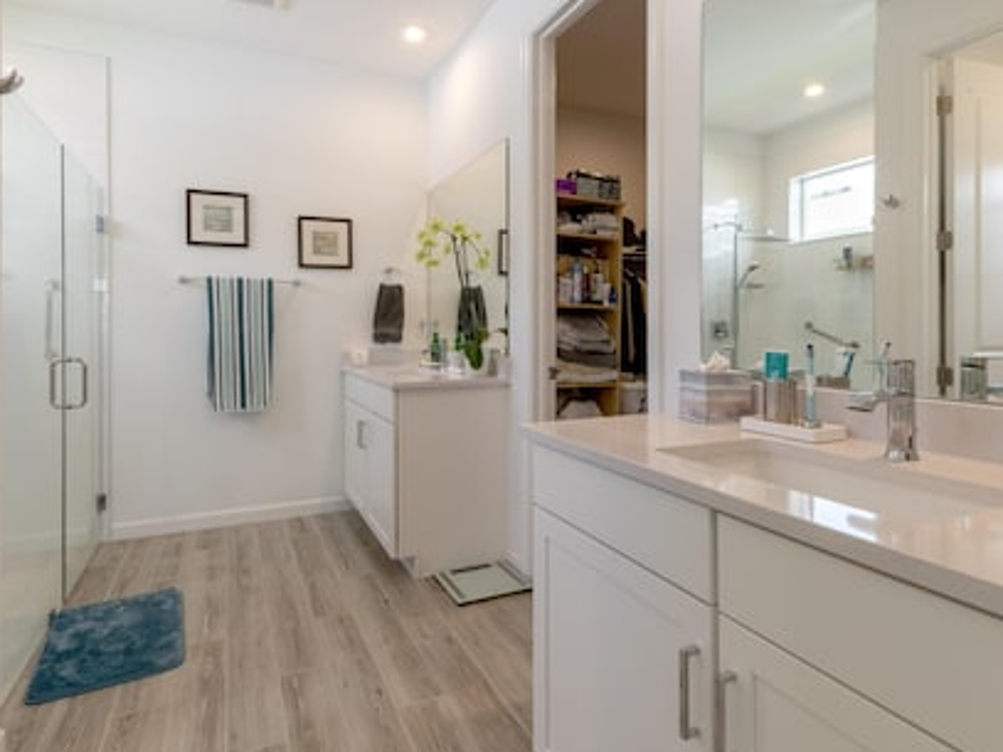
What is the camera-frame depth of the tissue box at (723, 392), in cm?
142.4
